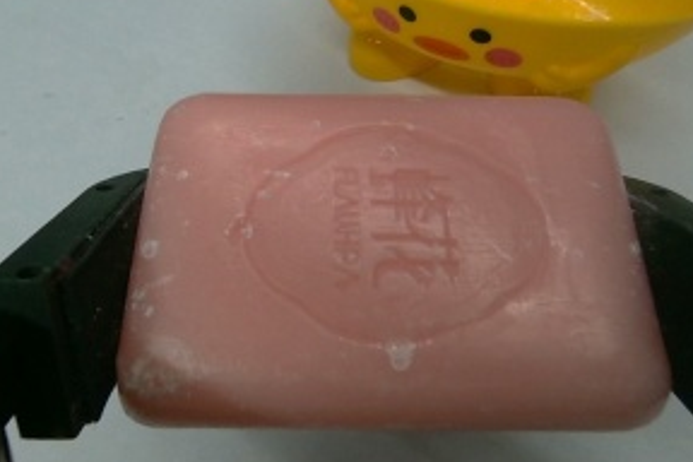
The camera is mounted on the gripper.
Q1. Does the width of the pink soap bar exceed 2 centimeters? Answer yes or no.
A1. yes

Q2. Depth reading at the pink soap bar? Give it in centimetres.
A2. Its depth is about 7.1 centimeters.

